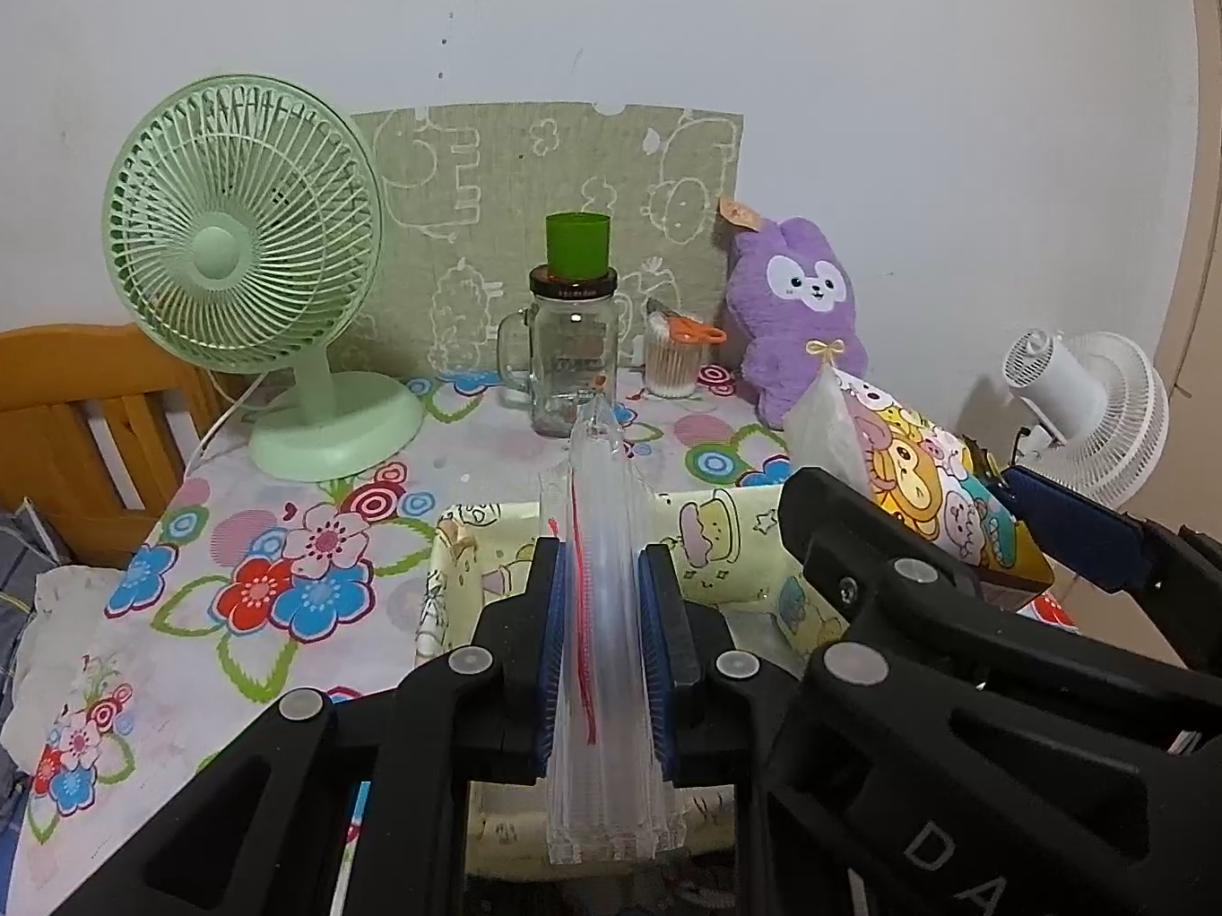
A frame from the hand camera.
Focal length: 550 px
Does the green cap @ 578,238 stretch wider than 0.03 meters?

Yep

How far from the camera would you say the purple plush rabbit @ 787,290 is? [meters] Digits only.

0.490

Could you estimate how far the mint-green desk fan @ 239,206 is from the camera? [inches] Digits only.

10.4

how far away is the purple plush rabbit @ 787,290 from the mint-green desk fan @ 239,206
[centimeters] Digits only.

45.5

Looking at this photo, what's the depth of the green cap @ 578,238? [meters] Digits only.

0.407

